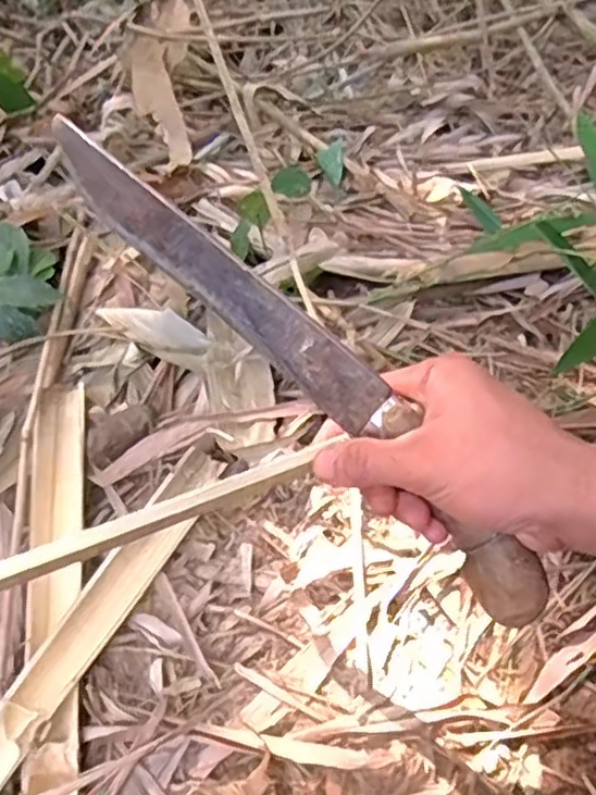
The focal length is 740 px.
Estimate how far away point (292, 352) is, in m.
0.366
